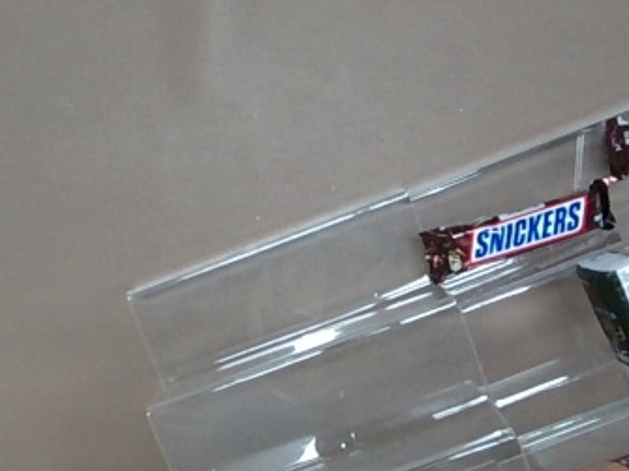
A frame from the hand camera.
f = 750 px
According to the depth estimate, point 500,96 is 56.8 centimeters from the camera.
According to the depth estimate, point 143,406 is 57.6 centimeters from the camera.
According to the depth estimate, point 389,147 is 56.9 centimeters from the camera.
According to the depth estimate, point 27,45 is 56.9 centimeters from the camera.
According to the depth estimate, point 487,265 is 53.0 centimeters from the camera.
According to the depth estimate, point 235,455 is 55.7 centimeters from the camera.
